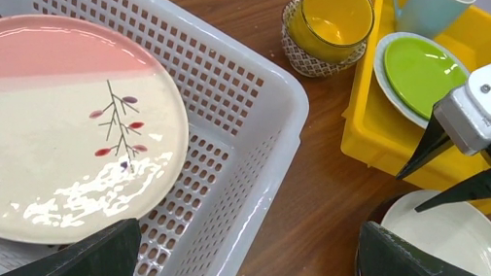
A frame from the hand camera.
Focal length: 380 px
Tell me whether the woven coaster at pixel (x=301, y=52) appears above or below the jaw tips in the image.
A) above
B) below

A

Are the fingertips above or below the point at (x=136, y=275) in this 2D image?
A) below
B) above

B

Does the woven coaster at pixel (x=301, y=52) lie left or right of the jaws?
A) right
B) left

A

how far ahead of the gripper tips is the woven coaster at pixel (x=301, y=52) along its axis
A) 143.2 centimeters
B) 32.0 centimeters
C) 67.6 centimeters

B

